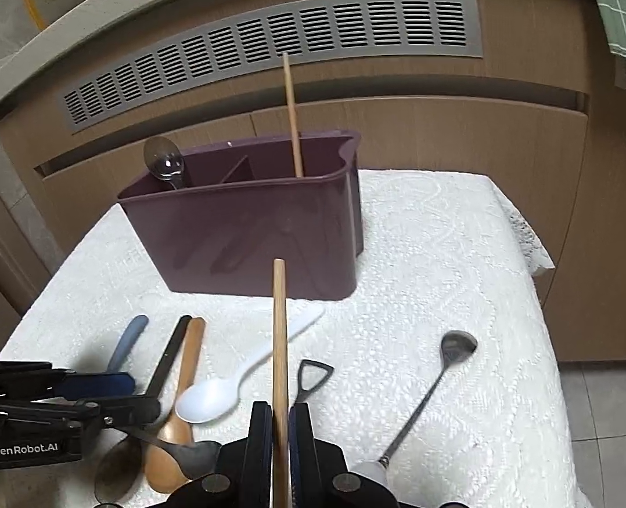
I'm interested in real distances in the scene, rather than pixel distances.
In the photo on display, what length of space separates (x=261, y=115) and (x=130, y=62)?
20.2 centimetres

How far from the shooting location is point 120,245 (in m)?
0.414

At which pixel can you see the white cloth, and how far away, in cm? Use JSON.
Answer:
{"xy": [455, 286], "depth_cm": 26.7}

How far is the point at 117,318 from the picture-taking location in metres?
0.301

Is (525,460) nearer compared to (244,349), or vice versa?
(525,460)

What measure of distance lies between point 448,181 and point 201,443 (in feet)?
1.231

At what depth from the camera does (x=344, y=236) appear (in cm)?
24.4

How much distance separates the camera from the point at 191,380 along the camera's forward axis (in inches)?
9.06

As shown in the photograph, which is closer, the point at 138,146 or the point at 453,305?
the point at 453,305

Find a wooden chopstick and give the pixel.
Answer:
(279,419)

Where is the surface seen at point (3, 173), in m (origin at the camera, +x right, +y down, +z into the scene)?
(-0.584, -0.194, 0.490)

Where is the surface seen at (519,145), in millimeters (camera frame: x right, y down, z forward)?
(262, -149, 388)

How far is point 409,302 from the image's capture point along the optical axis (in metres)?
0.261

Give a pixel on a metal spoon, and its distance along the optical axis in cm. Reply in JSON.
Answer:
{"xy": [162, 157], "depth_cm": 29.6}

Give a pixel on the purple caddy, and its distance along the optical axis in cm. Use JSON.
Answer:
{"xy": [257, 232], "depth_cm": 24.7}

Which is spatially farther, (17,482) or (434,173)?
(434,173)

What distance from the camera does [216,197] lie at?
234 millimetres

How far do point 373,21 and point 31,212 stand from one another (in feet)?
2.272

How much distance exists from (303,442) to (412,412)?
0.411 ft

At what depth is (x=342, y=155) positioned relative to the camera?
0.765 feet

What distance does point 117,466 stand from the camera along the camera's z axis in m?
0.179
